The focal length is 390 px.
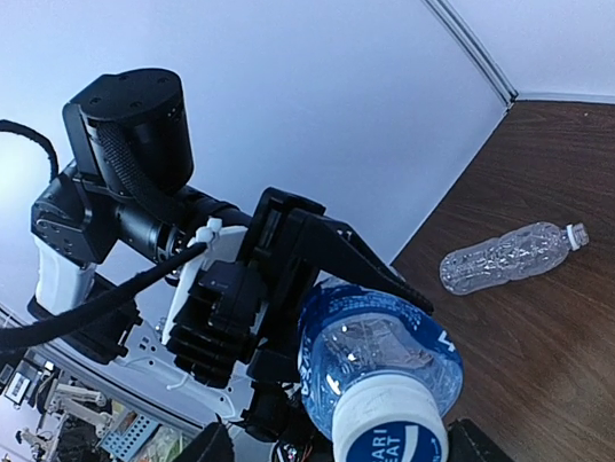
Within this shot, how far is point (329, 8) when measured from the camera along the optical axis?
62.0 centimetres

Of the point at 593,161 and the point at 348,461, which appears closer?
the point at 348,461

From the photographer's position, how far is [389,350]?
120 millimetres

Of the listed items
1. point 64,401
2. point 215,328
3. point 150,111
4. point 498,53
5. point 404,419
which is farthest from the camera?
point 64,401

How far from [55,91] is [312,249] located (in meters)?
0.610

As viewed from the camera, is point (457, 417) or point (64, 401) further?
point (64, 401)

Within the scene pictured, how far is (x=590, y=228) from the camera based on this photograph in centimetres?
40.8

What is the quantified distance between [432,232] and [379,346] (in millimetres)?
589

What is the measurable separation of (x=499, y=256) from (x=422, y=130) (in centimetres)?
35.9

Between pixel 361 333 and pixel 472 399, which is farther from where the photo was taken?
pixel 472 399

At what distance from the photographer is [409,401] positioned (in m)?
0.087

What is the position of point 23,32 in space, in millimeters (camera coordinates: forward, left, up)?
(491, 499, 341)

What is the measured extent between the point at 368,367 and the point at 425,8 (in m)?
0.759

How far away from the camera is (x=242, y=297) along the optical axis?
127 millimetres

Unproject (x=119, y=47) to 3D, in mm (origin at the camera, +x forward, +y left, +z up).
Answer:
(550, 318, 304)

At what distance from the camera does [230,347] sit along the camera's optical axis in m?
0.121

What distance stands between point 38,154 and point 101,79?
504mm

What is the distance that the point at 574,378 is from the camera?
322mm

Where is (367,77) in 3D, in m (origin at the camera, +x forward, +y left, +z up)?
(0.671, -0.106, 0.282)

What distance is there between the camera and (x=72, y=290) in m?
0.278

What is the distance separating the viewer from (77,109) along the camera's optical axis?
0.583ft

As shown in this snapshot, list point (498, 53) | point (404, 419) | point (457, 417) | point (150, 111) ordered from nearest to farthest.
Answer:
point (404, 419) → point (150, 111) → point (457, 417) → point (498, 53)

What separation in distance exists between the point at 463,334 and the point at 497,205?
0.226 metres
